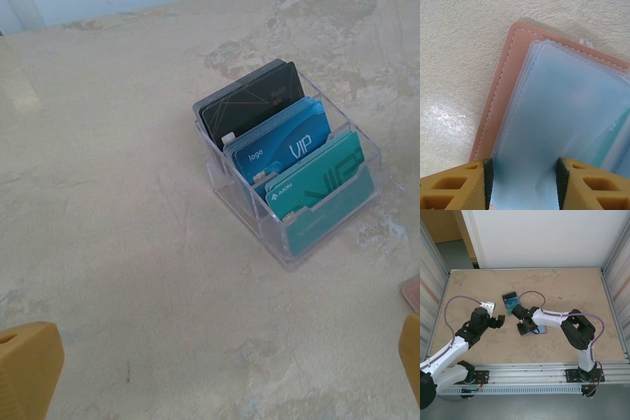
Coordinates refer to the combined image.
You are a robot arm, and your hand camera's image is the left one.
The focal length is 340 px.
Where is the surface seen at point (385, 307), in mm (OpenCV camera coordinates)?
(124, 69, 235)

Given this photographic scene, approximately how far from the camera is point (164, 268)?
26.3 centimetres

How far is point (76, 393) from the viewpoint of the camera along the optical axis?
223 mm

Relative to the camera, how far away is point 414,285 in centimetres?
24.2

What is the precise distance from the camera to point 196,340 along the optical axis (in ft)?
0.769

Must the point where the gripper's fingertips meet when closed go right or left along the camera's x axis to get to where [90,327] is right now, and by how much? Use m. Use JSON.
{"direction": "left", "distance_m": 0.089}

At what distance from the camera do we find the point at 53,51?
1.378 feet

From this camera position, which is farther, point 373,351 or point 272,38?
point 272,38

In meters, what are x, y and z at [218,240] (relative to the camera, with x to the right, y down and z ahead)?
(0.007, 0.024, 0.272)

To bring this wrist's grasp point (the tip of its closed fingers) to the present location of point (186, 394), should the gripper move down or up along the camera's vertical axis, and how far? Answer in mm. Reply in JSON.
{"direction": "down", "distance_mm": 84}

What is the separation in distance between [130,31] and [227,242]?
322mm

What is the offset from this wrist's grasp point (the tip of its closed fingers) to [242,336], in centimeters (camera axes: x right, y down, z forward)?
(1.7, 5.3, 14.0)

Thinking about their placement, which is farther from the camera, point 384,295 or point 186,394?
point 384,295

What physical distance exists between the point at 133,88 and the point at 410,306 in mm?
334

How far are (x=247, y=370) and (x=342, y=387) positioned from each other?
0.061m

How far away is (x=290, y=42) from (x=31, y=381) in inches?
16.57

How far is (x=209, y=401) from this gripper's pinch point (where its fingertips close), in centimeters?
14.9

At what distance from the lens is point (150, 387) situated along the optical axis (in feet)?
0.727

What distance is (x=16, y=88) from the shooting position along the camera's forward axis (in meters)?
0.389

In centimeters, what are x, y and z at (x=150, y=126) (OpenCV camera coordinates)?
(-6.0, -8.3, 34.3)

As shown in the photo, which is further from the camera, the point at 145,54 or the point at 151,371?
the point at 145,54

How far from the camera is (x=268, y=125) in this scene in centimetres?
24.9

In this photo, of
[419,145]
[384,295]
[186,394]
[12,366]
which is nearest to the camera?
[12,366]

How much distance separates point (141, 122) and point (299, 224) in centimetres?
19.7

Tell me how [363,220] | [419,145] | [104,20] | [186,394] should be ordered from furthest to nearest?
[104,20]
[419,145]
[363,220]
[186,394]

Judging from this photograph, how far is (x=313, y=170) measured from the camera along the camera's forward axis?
9.63 inches
